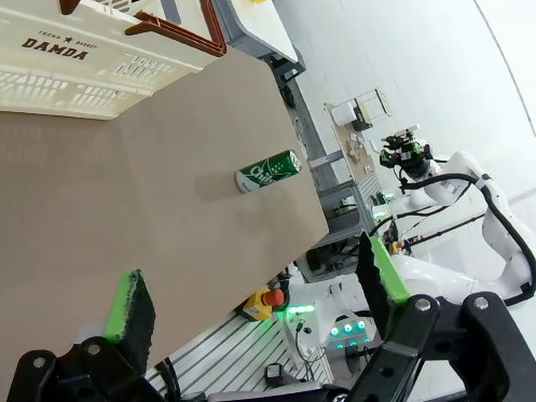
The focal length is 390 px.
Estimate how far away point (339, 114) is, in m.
2.699
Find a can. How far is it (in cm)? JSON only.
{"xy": [283, 165], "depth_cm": 77.0}
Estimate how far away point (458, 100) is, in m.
3.876
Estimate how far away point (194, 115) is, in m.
0.762
